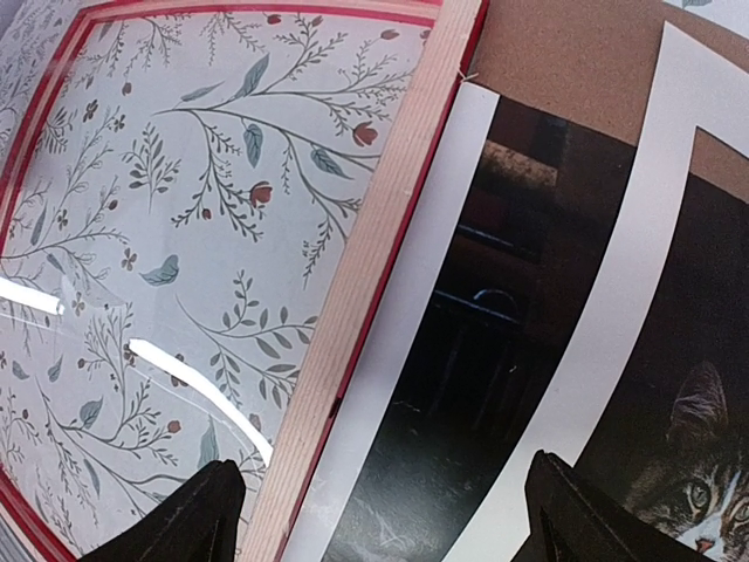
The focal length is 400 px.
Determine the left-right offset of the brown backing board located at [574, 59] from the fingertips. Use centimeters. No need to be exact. 8 right
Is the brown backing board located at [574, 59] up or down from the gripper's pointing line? up
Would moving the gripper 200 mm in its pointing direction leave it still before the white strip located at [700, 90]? no
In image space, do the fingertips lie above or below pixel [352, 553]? above
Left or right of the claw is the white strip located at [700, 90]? right
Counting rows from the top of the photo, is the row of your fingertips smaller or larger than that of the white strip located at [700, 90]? larger
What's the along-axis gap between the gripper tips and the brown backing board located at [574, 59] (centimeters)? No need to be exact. 10
